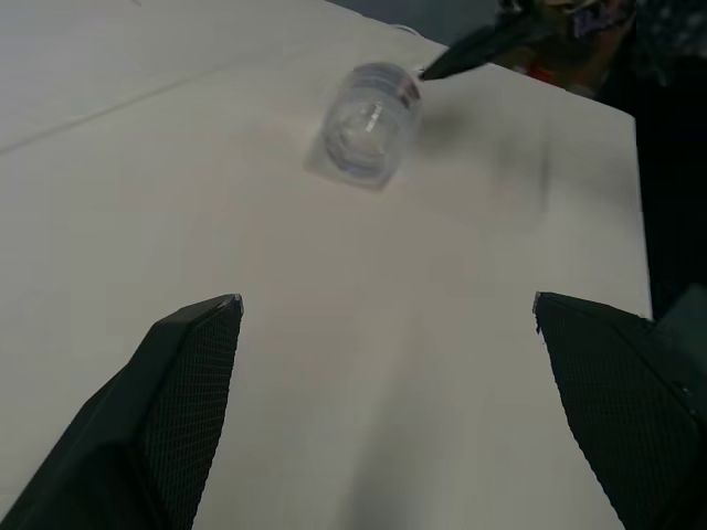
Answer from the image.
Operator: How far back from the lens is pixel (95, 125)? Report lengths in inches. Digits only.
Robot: 12
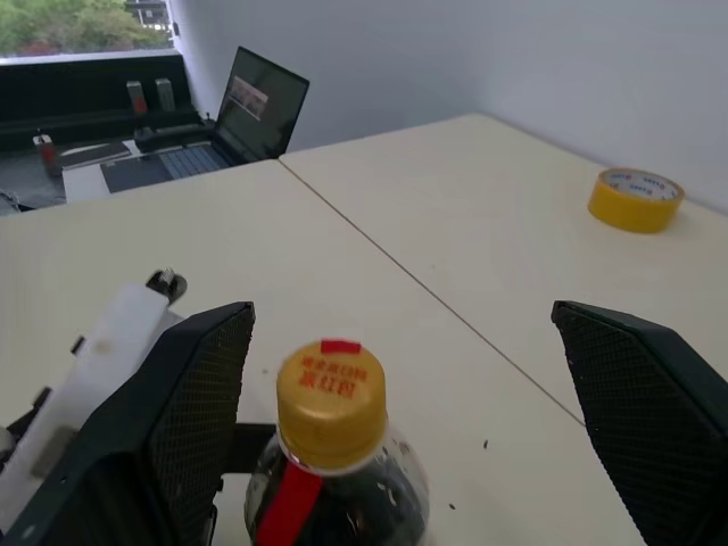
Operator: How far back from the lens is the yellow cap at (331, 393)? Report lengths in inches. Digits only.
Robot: 4
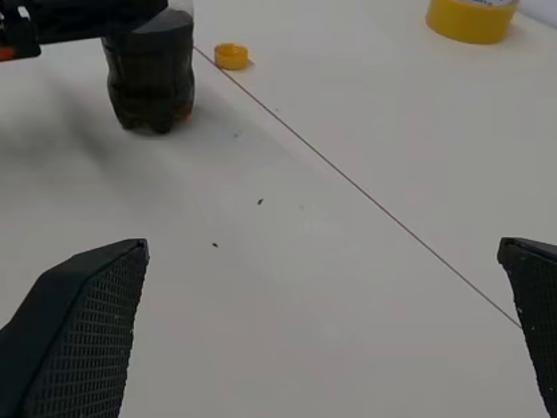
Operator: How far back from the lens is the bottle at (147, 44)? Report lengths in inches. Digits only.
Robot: 13
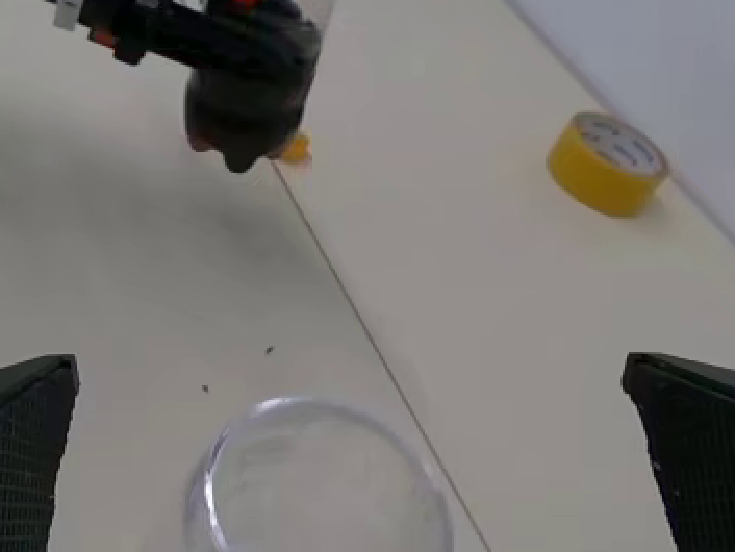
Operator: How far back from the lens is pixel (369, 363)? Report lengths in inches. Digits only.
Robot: 18
